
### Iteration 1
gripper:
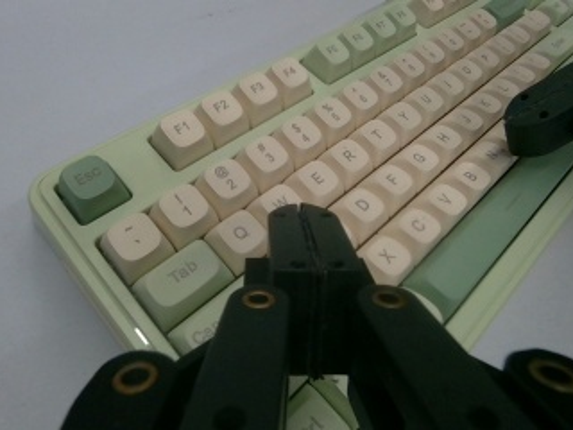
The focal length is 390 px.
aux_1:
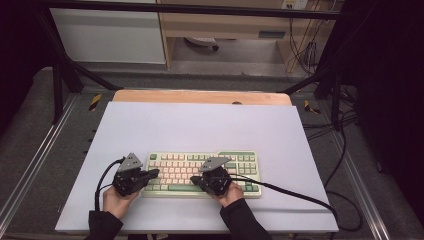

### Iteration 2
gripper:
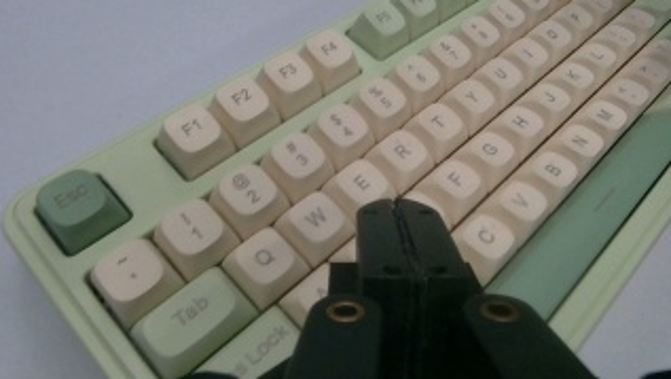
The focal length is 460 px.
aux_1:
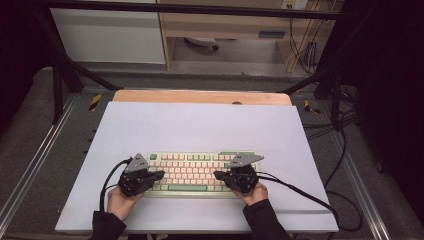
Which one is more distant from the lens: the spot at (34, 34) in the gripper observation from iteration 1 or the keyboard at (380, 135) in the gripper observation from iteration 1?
The spot at (34, 34) in the gripper observation from iteration 1
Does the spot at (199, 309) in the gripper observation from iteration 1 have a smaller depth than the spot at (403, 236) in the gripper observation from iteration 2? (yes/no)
No
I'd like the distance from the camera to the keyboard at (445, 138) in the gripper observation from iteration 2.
About 153 millimeters
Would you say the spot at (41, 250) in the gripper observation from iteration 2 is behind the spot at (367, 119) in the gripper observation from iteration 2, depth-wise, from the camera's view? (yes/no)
No
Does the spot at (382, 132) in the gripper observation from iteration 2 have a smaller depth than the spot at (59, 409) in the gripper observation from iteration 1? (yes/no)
No
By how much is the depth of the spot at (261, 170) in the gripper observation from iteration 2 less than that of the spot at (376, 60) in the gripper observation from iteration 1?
64 millimeters
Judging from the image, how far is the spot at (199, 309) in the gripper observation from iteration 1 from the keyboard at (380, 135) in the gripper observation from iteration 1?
About 102 millimeters
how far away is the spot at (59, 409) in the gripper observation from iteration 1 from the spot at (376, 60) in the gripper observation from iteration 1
About 201 millimeters
